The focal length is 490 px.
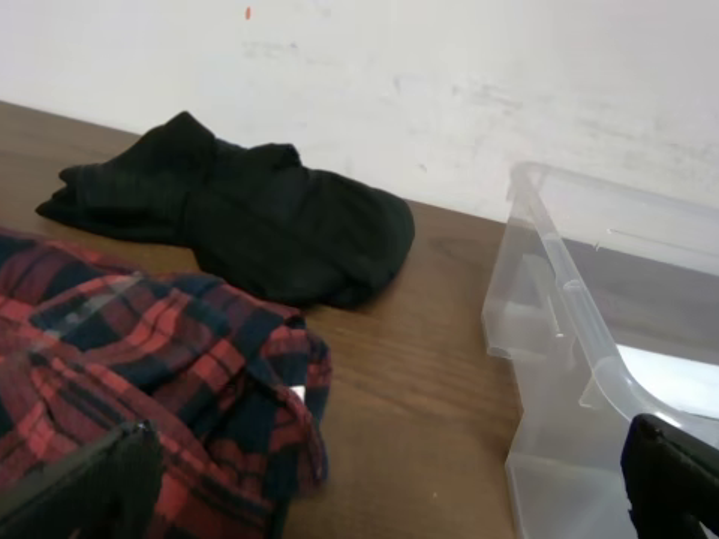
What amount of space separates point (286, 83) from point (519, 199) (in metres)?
0.341

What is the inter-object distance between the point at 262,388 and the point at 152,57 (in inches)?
19.26

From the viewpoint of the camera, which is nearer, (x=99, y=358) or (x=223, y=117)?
(x=99, y=358)

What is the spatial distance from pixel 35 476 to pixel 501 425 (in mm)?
304

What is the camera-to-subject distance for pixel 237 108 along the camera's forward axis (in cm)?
59.2

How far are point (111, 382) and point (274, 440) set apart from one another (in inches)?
3.14

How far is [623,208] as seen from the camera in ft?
1.247

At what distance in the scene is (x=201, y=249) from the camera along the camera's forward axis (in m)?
0.396

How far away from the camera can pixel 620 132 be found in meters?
0.544

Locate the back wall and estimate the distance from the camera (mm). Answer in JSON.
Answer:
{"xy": [501, 75], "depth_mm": 532}

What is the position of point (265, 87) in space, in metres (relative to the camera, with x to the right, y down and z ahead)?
(-0.109, -0.213, 0.574)

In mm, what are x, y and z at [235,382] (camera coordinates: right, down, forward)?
(-61, 56, 243)

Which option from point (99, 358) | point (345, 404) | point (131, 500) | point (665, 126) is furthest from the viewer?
point (665, 126)

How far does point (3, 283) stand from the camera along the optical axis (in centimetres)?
28.6

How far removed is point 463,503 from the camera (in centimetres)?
27.2

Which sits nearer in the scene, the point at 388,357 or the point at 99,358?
the point at 99,358

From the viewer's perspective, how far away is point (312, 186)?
457 millimetres

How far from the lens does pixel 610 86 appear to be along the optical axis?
52.2 centimetres

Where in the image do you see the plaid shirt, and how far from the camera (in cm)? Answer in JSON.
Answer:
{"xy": [78, 373], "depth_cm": 21.7}
